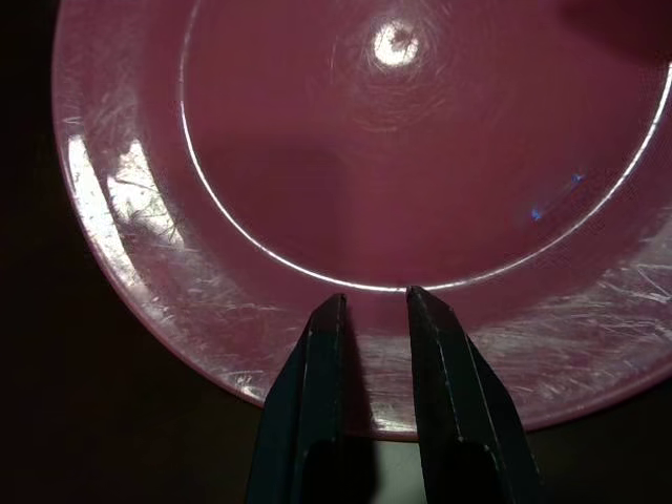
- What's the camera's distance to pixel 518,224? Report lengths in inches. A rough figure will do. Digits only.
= 4
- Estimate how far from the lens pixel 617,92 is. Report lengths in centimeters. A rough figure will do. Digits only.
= 11
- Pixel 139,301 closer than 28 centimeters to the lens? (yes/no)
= Yes
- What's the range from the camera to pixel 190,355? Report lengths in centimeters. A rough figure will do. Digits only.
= 11
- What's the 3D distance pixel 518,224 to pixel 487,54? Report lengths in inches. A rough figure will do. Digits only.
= 2
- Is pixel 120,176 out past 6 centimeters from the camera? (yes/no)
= Yes
